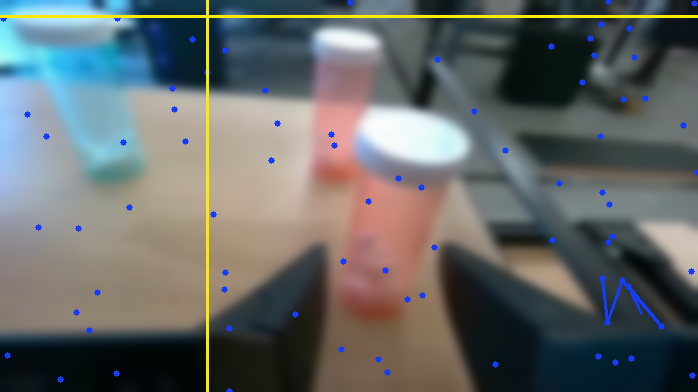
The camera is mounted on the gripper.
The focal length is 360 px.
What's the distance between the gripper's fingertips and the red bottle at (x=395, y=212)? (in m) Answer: Measured at the fingertips, my distance to the red bottle at (x=395, y=212) is 0.027 metres.
